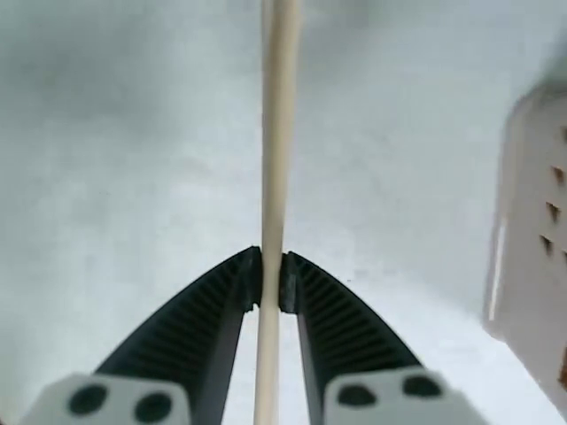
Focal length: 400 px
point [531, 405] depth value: 27.5cm
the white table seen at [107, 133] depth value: 18.3cm
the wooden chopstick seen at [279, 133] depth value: 18.8cm
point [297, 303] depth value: 11.6cm
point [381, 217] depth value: 21.2cm
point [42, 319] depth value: 21.6cm
